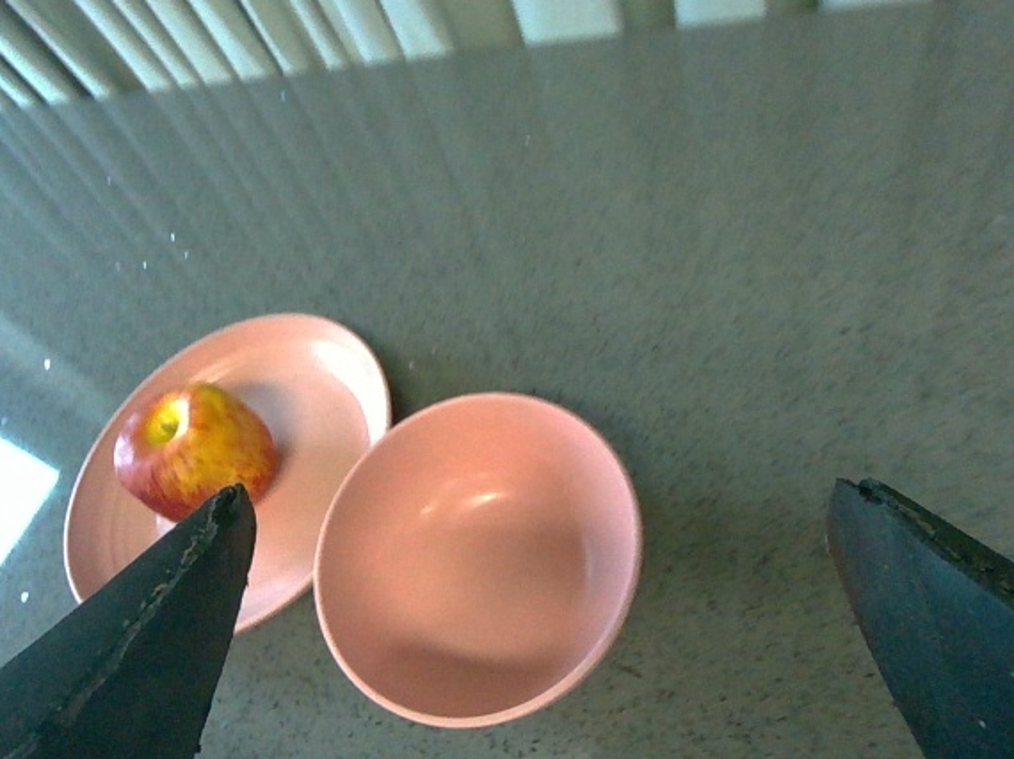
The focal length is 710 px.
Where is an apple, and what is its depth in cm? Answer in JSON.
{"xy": [194, 443], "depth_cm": 36.7}
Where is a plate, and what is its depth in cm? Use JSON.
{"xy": [301, 368], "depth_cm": 45.1}
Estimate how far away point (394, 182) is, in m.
0.547
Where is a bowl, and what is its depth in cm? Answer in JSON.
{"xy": [479, 559], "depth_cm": 33.1}
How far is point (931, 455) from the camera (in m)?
0.298
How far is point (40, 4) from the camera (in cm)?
74.9
